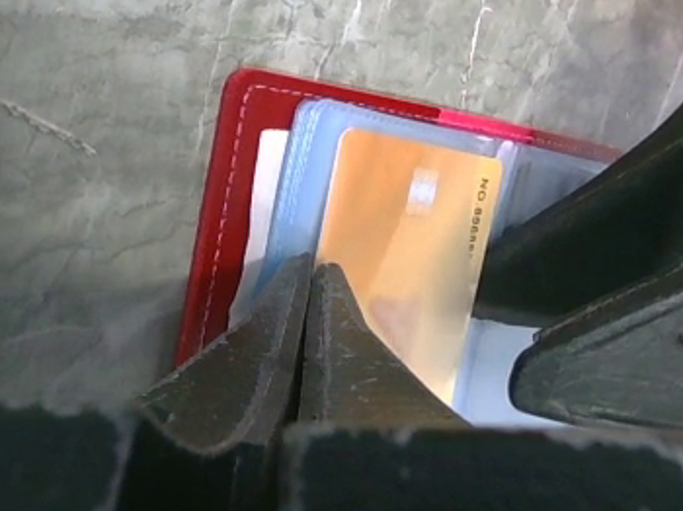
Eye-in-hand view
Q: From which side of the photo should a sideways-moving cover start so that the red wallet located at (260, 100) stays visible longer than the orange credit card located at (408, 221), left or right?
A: Right
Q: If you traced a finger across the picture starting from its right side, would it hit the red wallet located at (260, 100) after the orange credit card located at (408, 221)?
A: Yes
